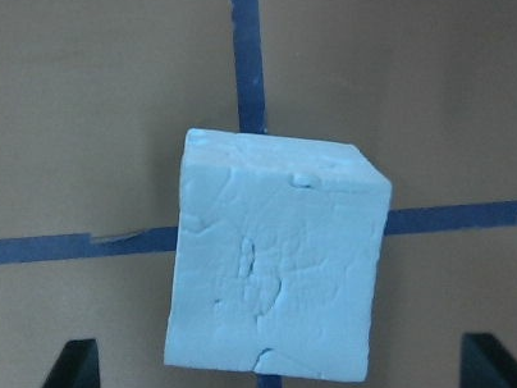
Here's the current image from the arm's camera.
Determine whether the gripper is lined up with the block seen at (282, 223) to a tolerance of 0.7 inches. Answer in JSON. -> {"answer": false}
